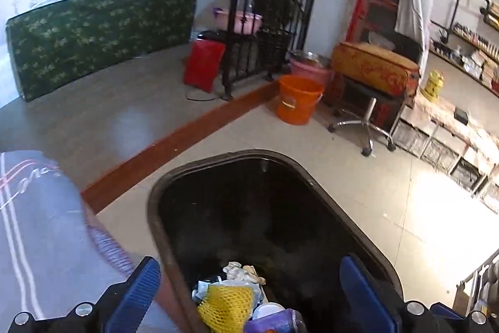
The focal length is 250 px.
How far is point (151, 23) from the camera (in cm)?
182.4
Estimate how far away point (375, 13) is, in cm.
125.5
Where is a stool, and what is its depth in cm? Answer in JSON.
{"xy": [369, 108], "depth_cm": 144.0}
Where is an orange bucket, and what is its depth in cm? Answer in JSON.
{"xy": [298, 98], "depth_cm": 141.7}
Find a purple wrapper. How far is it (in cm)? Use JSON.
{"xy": [274, 325], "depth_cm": 37.6}
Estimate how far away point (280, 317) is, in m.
0.381
